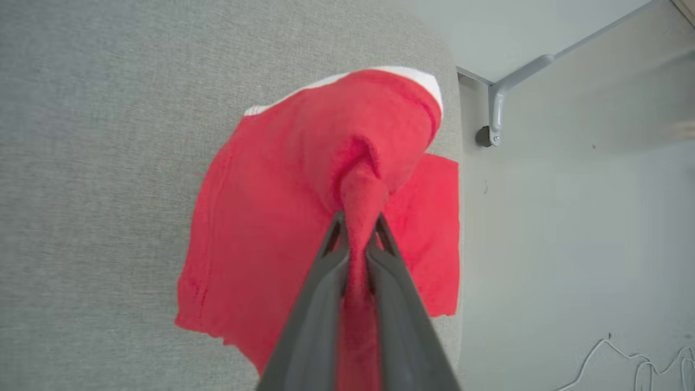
The range from the camera to point x=120, y=92 is 0.19 m.
Point x=548, y=240 sits 1.03 m from the camera.
Checking point x=604, y=378 against point x=642, y=250, the one with less depth is point x=604, y=378.
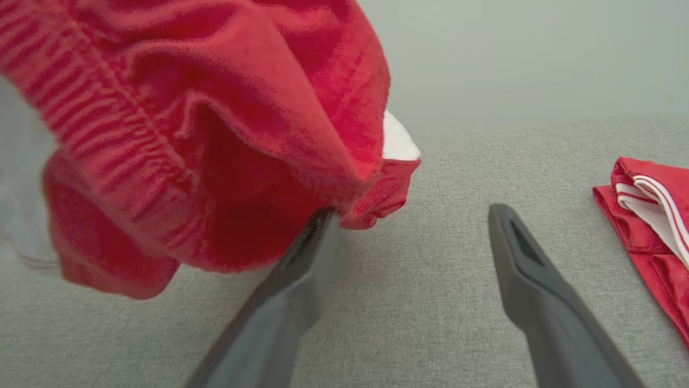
The range from the camera to point x=568, y=47 is 0.60 m.
Point x=429, y=211 sits 0.29 m from the camera.
Checking point x=232, y=367 against point x=514, y=24, the one with less depth is point x=232, y=367.
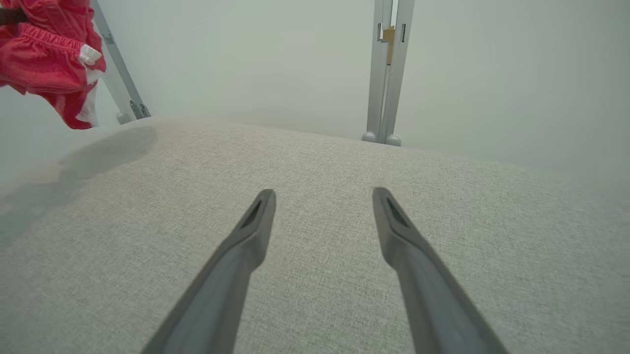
The range from the camera to the bare grey table at x=315, y=162 is 0.34 m.
Point x=354, y=276 sits 0.20 m from the camera.
Checking point x=386, y=283 against point x=89, y=213, the one with less depth is point x=386, y=283.
